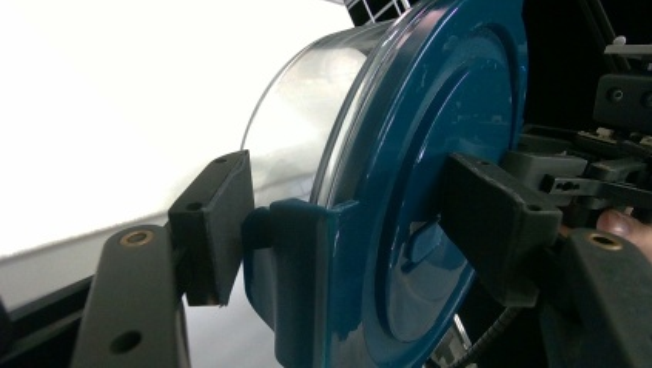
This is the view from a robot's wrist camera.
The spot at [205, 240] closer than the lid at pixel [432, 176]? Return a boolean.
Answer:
True
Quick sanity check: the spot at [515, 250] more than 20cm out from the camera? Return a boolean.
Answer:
False
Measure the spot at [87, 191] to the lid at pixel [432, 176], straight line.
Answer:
Around 30.5cm, point to point.
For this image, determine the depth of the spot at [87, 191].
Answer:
The camera is 28.9cm from the spot at [87, 191].
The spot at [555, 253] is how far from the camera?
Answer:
It's about 7.3cm away.
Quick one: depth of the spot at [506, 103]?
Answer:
It's roughly 15.4cm from the lens.
